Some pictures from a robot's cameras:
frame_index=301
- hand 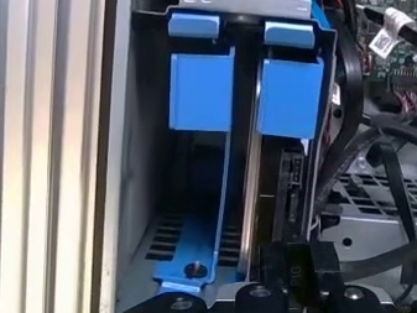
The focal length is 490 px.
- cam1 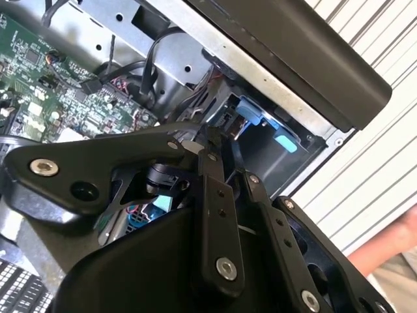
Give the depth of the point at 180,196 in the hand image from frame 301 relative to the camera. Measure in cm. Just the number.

31.1

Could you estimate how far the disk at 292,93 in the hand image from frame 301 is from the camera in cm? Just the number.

16.3

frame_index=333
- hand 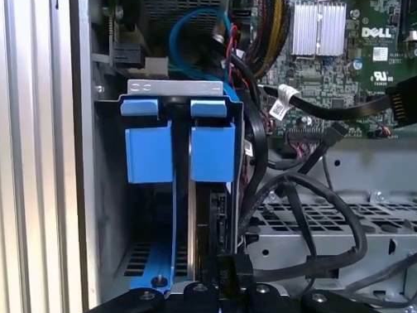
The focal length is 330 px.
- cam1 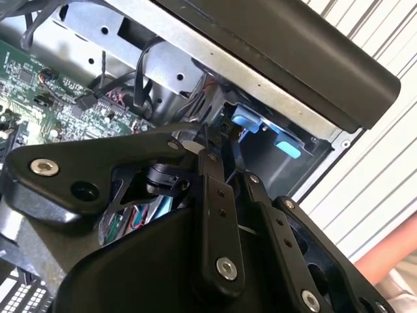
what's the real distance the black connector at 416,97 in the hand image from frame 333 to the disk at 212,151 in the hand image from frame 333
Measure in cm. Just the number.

8.3

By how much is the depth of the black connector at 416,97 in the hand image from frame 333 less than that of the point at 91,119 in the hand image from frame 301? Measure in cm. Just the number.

22.9

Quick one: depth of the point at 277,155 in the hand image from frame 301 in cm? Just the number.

17.5

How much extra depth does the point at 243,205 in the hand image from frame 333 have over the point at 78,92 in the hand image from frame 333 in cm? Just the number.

7.5

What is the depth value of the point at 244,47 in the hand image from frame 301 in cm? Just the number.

16.9

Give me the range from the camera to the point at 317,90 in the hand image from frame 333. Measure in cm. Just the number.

29.2

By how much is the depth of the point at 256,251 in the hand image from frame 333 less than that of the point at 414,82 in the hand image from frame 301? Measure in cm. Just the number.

6.4

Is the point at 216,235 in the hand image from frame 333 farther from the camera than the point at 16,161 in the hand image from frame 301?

No

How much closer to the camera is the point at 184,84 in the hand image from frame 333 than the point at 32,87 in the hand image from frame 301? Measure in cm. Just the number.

17.7

